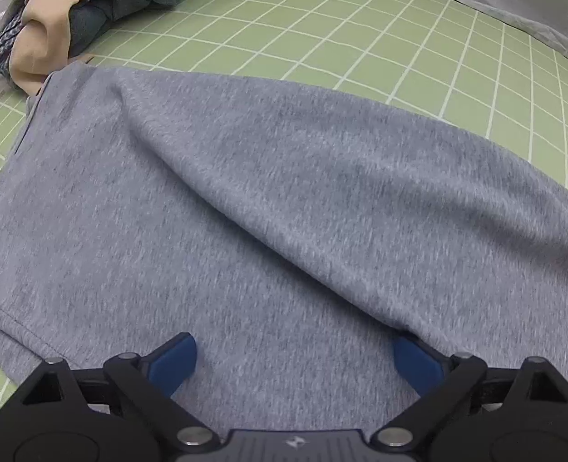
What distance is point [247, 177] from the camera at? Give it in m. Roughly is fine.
0.18 metres

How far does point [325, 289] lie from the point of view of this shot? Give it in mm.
153 millimetres

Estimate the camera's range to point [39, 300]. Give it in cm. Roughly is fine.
16 centimetres

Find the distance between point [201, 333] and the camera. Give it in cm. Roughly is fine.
15 centimetres

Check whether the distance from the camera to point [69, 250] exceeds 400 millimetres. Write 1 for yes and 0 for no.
0

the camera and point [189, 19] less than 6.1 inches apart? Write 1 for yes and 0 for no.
0

